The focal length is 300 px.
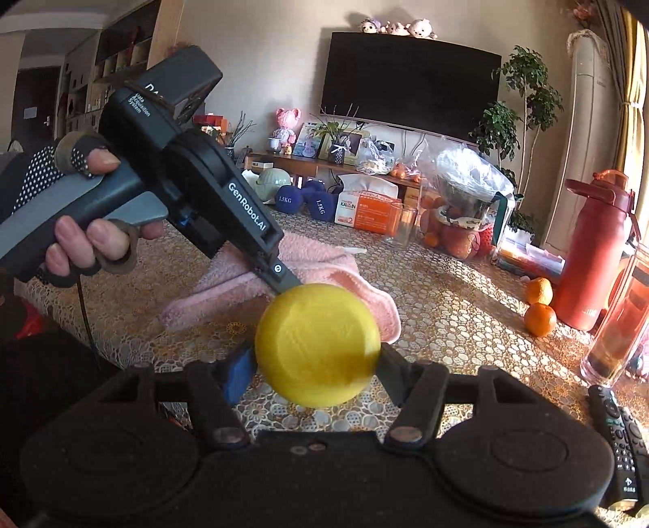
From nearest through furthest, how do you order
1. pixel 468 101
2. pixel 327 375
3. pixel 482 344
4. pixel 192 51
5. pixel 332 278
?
1. pixel 327 375
2. pixel 192 51
3. pixel 332 278
4. pixel 482 344
5. pixel 468 101

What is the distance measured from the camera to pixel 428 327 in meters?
0.325

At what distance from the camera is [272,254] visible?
186 millimetres

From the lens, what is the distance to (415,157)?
181.9 cm

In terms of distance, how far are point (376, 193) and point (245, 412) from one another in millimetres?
522

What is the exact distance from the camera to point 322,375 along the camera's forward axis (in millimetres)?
111

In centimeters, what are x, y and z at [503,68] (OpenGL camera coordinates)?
(112.4, 125.9, -124.3)

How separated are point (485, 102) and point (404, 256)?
5.367ft

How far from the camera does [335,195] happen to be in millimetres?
629

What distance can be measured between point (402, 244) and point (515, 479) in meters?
0.532

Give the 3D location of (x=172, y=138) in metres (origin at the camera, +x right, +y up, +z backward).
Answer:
(-0.078, 0.074, -0.137)

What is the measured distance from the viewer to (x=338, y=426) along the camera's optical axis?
0.194 metres

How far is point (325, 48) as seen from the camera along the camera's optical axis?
6.021ft

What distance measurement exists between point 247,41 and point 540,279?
111.53 inches

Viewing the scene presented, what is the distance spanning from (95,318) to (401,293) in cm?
36.8

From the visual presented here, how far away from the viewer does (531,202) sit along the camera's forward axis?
149.3cm

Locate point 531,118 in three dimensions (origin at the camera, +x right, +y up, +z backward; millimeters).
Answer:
(1273, 938, -1279)

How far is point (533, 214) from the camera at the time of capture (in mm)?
1510

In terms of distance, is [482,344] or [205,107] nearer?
[482,344]

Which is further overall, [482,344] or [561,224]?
[561,224]

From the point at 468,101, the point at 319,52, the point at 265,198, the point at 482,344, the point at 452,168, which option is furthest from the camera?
the point at 319,52

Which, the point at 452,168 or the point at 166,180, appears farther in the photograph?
the point at 452,168

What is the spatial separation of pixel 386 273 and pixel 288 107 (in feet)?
7.186
